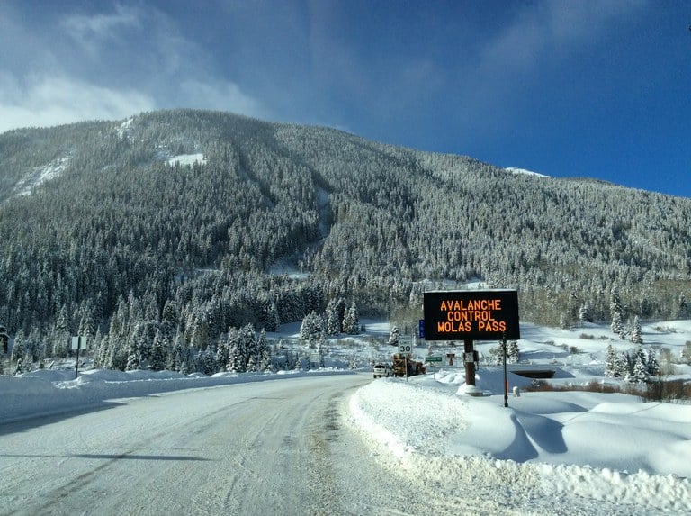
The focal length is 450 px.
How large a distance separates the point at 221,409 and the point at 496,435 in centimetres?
1055

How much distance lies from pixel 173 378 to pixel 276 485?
28.0 m

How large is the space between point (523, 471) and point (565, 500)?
96 centimetres

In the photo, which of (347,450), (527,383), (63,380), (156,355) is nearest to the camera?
(347,450)

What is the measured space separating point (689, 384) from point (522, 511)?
141ft

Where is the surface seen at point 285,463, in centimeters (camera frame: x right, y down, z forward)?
(-111, 379, 838)

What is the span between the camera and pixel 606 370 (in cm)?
6625

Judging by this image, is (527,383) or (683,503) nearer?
(683,503)

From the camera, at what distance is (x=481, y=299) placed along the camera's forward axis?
2162 centimetres

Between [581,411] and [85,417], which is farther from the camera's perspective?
[581,411]

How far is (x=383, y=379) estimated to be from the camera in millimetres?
26547

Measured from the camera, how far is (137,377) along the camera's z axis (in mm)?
29609

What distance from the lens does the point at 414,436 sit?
9602 millimetres

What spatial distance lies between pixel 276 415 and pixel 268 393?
406 inches

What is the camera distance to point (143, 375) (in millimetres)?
31016

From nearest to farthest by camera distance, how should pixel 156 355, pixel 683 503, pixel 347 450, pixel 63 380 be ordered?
pixel 683 503, pixel 347 450, pixel 63 380, pixel 156 355

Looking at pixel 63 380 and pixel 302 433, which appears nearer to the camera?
pixel 302 433

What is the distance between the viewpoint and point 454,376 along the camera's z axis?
36531 mm

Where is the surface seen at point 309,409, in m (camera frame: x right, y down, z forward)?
(-1.40, 5.80, 17.39)

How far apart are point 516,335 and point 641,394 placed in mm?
12470

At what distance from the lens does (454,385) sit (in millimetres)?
29406

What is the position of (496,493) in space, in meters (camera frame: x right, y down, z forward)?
(2.19, 3.42, 6.60)

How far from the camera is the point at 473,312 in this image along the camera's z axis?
2144 centimetres
